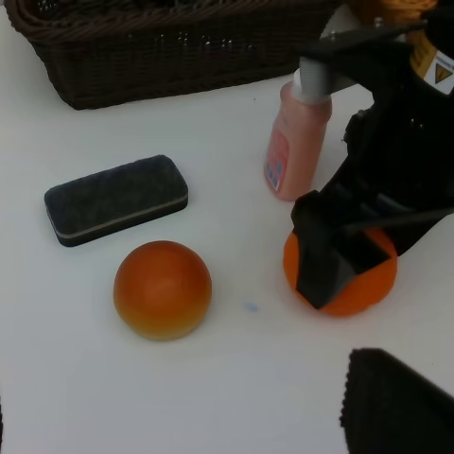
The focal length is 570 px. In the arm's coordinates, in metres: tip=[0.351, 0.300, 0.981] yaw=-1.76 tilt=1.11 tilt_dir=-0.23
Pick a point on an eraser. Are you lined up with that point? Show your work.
Eraser: pixel (116, 199)
Going straight down, the gripper lands: below the image
Error right in the image ≈ -0.017 m
Error up in the image ≈ 0.258 m
Image right, in the arm's axes = (cos(yaw), sin(yaw)) = (cos(-1.76), sin(-1.76)) = (-0.188, -0.982)
Image up, in the arm's axes = (-sin(yaw), cos(yaw)) = (0.982, -0.188)
Move = error right * image right + error up * image up = -0.017 * (-0.188, -0.982) + 0.258 * (0.982, -0.188) = (0.257, -0.032) m
Target = tip + move = (0.351, 0.300) + (0.257, -0.032) = (0.608, 0.268) m
Length of the move = sqrt(0.257^2 + (-0.032)^2) = 0.259 m
Lined up (within 0.02 m)? 0.259 >= 0.02, so no
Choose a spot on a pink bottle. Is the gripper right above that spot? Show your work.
Pink bottle: pixel (296, 142)
Going straight down, the gripper lands: below the image
Error right in the image ≈ 0.114 m
Error up in the image ≈ 0.266 m
Image right, in the arm's axes = (cos(yaw), sin(yaw)) = (cos(-1.76), sin(-1.76)) = (-0.188, -0.982)
Image up, in the arm's axes = (-sin(yaw), cos(yaw)) = (0.982, -0.188)
Move = error right * image right + error up * image up = 0.114 * (-0.188, -0.982) + 0.266 * (0.982, -0.188) = (0.240, -0.162) m
Target = tip + move = (0.351, 0.300) + (0.240, -0.162) = (0.591, 0.138) m
Length of the move = sqrt(0.240^2 + (-0.162)^2) = 0.290 m
Lined up (within 0.02 m)? 0.290 >= 0.02, so no
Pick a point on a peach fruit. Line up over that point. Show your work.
Peach fruit: pixel (162, 288)
Going straight down, the gripper lands: below the image
Error right in the image ≈ 0.016 m
Error up in the image ≈ 0.158 m
Image right, in the arm's axes = (cos(yaw), sin(yaw)) = (cos(-1.76), sin(-1.76)) = (-0.188, -0.982)
Image up, in the arm's axes = (-sin(yaw), cos(yaw)) = (0.982, -0.188)
Move = error right * image right + error up * image up = 0.016 * (-0.188, -0.982) + 0.158 * (0.982, -0.188) = (0.152, -0.045) m
Target = tip + move = (0.351, 0.300) + (0.152, -0.045) = (0.503, 0.255) m
Length of the move = sqrt(0.152^2 + (-0.045)^2) = 0.159 m
Lined up before moving (within 0.02 m)? 0.159 >= 0.02, so no
